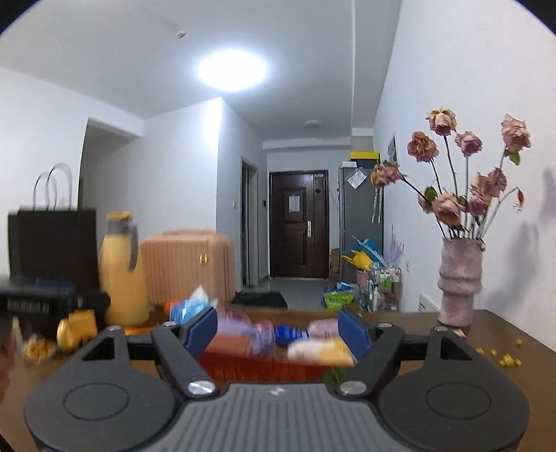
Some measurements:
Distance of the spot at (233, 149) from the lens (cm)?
334.3

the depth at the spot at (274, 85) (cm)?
258.6

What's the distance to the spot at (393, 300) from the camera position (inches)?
81.0

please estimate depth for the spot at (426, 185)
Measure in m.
1.364

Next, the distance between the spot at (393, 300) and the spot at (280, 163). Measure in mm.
3657

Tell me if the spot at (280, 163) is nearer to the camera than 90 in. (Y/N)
N.

